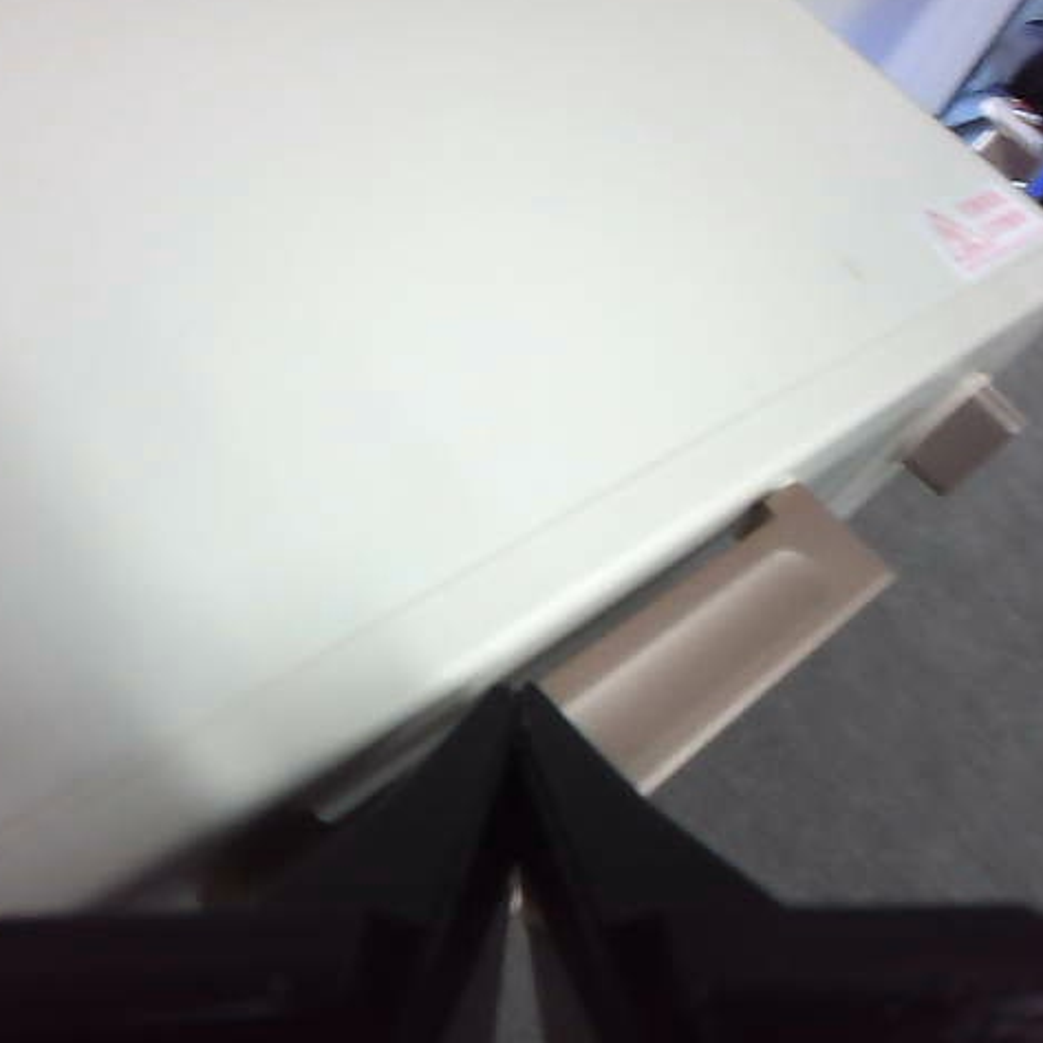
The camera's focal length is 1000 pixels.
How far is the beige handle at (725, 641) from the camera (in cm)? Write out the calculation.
Physical span ≈ 2.2 cm
Edges: (676, 583), (766, 689)
Apparent span = sqrt((766 - 676)^2 + (689 - 583)^2) = 139 px
Distance = focal length * physical span / apparent span = 1000 * 2.2 / 139 = 15.8 cm
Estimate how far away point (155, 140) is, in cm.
17.4
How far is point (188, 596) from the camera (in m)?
0.130
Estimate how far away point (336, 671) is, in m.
0.130
